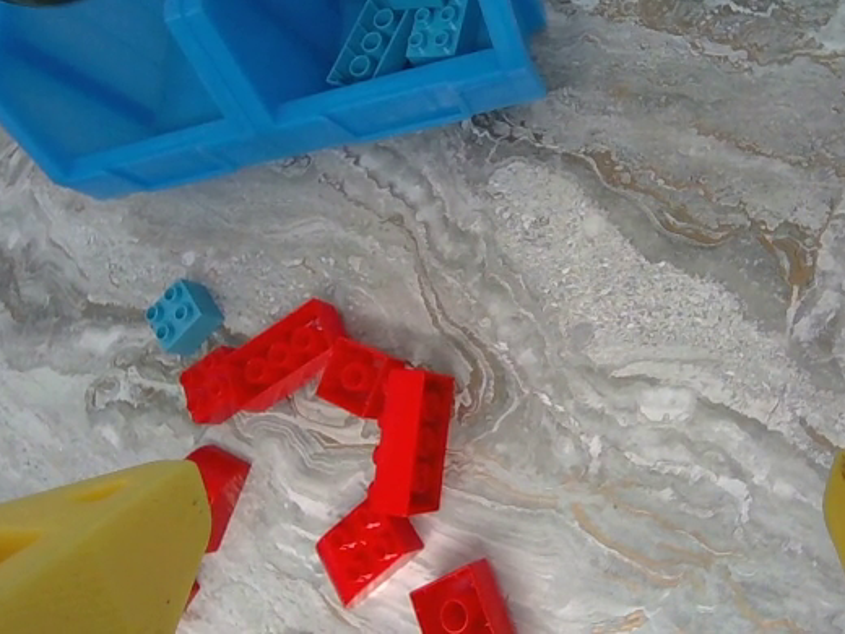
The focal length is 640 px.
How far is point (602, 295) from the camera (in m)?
0.307
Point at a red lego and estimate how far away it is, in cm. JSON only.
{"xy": [418, 397], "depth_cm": 28.8}
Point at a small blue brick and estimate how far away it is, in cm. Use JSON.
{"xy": [184, 317], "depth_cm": 36.1}
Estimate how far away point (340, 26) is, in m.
0.404
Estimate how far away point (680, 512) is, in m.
0.267
